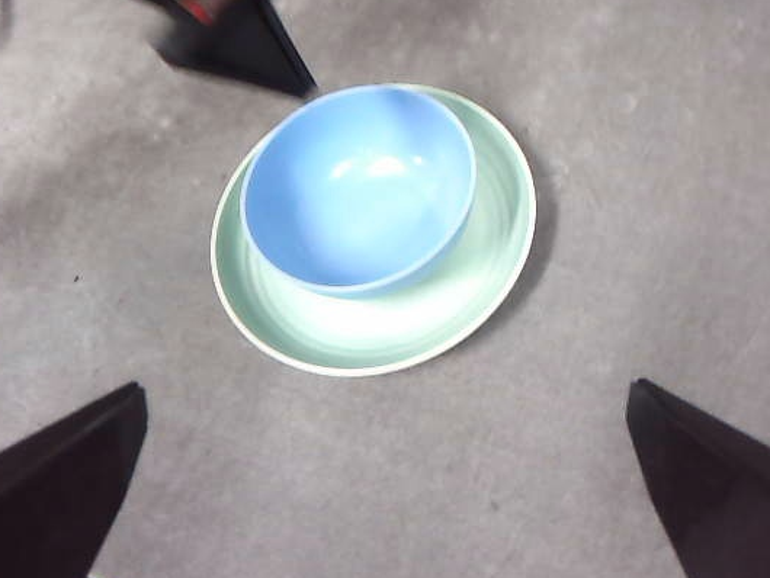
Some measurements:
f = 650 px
- Operator question: is the shallow mint-green plate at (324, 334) on the right of the gripper? True or false?
- False
- Which side would I find the blue bowl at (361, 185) on relative to my fingers, left or right?
- Left
- How much more forward travel do the fingers need to be level with the blue bowl? Report lengths in centimetres.
- 31.5 centimeters
